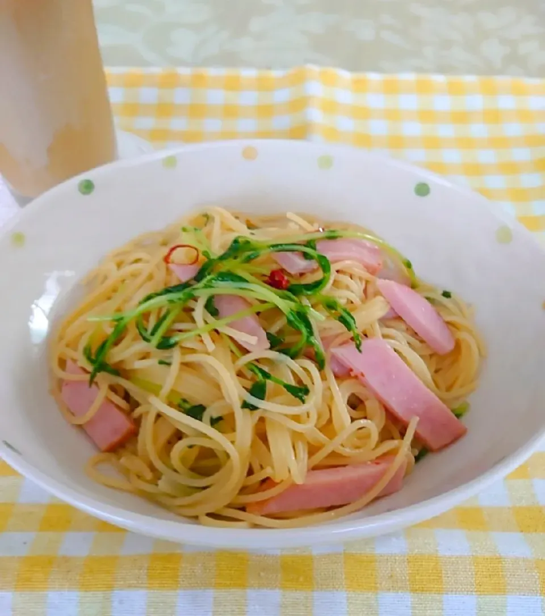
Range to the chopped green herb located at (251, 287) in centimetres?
That's 36.9cm.

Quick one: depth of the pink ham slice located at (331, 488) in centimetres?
Around 34.2cm.

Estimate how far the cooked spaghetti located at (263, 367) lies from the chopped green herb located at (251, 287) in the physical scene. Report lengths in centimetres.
About 3.1cm apart.

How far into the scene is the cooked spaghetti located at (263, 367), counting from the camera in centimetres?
It's 36.9cm away.

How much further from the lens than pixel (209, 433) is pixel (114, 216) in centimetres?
Pixel (114, 216) is 6.4cm farther back.

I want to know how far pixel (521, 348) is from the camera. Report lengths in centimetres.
I'd estimate 37.0cm.

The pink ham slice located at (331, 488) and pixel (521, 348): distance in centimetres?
roughly 9.3cm

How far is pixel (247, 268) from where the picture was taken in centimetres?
Pixel (247, 268) sits about 38.6cm away.

